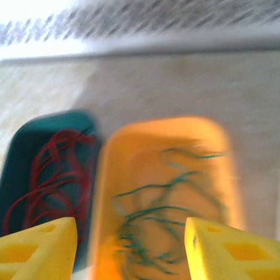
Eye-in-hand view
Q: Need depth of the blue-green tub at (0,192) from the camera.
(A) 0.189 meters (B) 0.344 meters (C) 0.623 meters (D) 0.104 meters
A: (B)
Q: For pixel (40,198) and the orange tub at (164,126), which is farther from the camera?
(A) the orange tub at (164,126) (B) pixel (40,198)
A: (B)
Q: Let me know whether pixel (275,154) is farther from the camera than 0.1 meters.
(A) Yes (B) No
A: (A)
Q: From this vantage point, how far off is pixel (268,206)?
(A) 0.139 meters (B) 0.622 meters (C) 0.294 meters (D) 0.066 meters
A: (C)
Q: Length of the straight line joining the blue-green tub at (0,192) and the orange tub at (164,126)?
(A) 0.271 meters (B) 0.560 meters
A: (A)
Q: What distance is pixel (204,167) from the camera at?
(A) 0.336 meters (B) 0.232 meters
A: (A)
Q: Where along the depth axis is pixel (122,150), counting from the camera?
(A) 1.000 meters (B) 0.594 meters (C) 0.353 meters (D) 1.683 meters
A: (C)
